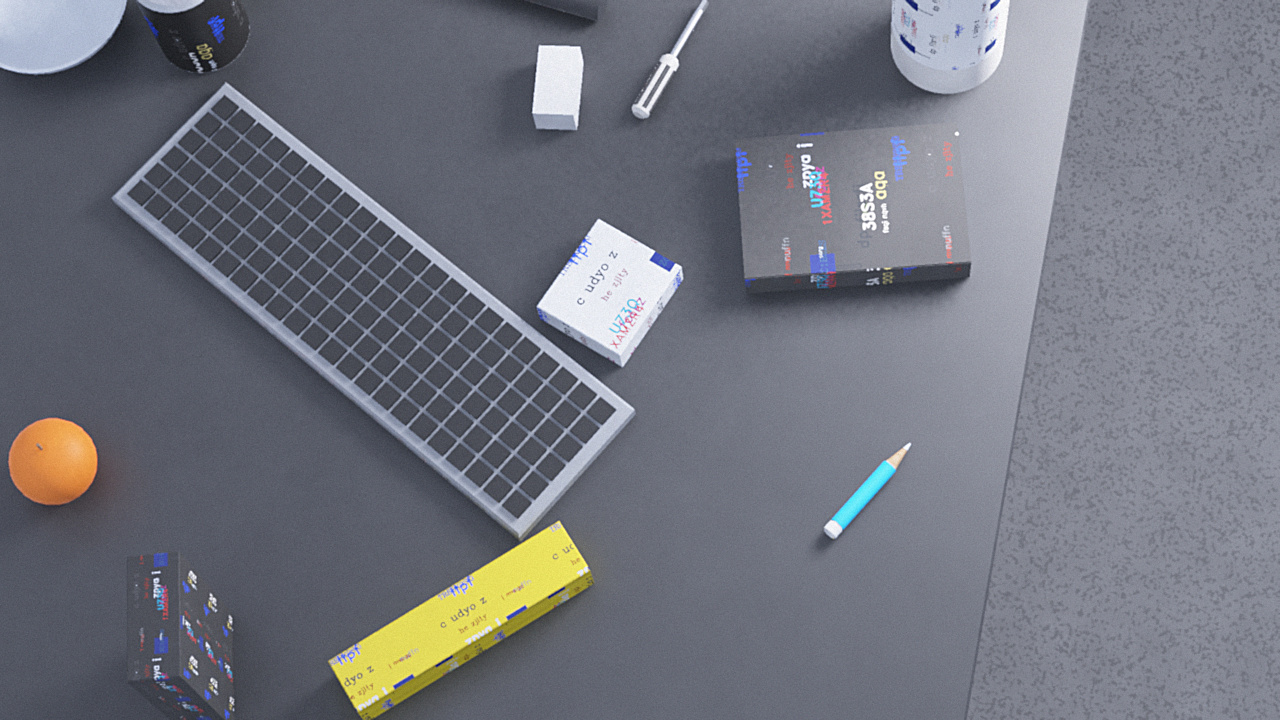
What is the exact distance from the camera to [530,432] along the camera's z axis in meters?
1.91

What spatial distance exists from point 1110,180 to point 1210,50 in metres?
0.19

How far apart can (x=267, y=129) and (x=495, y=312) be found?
244mm

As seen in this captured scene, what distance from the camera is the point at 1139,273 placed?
270.0 cm

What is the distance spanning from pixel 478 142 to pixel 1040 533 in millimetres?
870

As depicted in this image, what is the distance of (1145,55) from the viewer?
2.79 meters

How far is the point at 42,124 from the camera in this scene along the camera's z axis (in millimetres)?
2052

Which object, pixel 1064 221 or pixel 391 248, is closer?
pixel 391 248

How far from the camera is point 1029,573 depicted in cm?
259.4

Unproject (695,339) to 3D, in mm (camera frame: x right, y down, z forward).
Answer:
(42, -16, 1946)

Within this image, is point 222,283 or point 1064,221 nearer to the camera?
point 222,283

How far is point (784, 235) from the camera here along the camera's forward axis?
193.9cm

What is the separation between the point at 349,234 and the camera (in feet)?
6.49

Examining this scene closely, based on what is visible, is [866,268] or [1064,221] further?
[1064,221]

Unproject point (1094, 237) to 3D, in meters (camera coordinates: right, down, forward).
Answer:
(0.483, -0.130, 2.718)

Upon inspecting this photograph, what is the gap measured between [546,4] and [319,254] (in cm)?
27.4

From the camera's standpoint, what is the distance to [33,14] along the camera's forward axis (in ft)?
6.83
